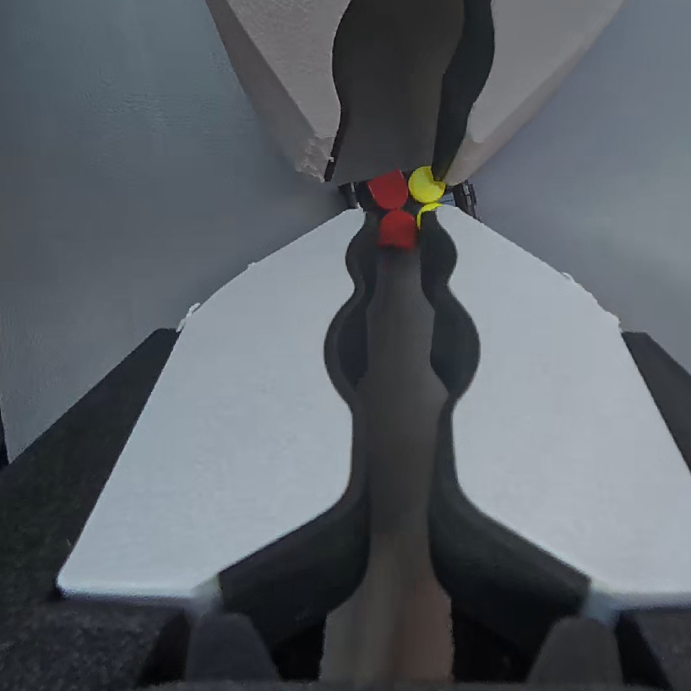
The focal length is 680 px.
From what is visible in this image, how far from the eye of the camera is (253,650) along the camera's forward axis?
0.06 m

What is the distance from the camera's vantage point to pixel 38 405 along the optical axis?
6.10 inches

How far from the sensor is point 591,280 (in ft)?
0.50

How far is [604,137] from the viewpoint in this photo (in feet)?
0.49

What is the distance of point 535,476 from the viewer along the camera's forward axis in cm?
7.5

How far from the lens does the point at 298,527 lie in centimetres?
7.1

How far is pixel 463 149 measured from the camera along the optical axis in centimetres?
12.3

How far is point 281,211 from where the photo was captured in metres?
0.15

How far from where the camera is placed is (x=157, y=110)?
150mm
